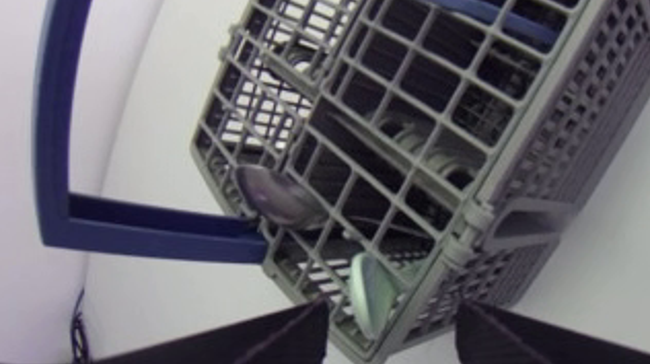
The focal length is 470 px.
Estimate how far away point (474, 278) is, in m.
0.163
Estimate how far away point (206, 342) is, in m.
0.071
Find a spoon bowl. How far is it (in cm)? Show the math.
Location: (371, 286)
Endpoints: (373, 258), (373, 340)
Apparent size = 340 - 258 = 82 px
Physical size ≈ 2.6 cm
Depth = focal length · physical size / apparent size = 470 · 2.6 / 82 = 14.9 cm
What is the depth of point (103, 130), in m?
0.594
